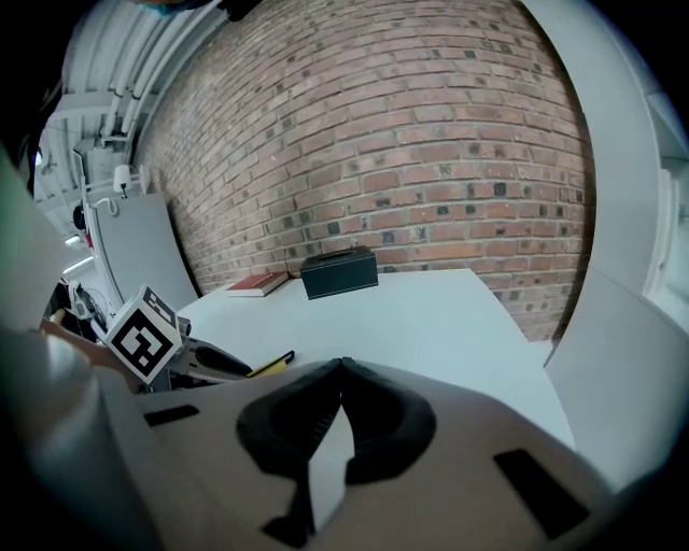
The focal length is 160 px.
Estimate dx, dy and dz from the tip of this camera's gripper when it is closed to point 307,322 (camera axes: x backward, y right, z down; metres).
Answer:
(-0.247, -0.076, 0.049)

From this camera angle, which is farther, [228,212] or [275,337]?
[228,212]

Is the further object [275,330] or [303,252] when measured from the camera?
[303,252]

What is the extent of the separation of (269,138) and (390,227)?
0.544m

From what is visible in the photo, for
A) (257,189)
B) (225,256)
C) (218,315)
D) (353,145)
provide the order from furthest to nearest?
(225,256) > (257,189) > (218,315) > (353,145)

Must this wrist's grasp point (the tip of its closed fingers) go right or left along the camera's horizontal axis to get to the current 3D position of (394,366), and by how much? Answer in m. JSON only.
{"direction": "right", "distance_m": 0.077}

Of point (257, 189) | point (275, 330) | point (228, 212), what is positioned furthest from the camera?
point (228, 212)

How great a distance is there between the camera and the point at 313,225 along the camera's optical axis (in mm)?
552

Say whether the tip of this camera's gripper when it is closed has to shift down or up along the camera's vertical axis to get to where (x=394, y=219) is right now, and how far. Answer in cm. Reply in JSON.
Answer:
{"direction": "up", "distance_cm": 22.9}

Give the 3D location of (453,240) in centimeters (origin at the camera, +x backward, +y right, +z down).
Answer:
(-43.0, 32.9, -11.0)

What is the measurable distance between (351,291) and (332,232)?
0.728 feet

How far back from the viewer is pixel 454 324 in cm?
24.4

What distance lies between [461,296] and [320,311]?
0.324 m

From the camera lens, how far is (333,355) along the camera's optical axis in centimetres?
24.9

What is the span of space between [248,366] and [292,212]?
50.9cm

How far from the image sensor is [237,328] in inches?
14.93

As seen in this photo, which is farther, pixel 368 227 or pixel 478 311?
pixel 368 227

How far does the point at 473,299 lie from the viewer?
0.287 meters

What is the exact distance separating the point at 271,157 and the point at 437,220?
603mm

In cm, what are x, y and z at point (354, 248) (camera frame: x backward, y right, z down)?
(-50.1, 3.2, -9.1)

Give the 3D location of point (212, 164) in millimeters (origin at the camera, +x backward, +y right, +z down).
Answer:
(-561, -635, -545)

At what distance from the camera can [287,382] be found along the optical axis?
0.074m

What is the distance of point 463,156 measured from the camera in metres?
0.328

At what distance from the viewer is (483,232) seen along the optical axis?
389 millimetres

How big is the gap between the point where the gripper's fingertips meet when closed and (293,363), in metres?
0.185

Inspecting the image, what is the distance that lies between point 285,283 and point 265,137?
0.576 meters

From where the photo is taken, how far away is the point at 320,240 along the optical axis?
1.865 ft
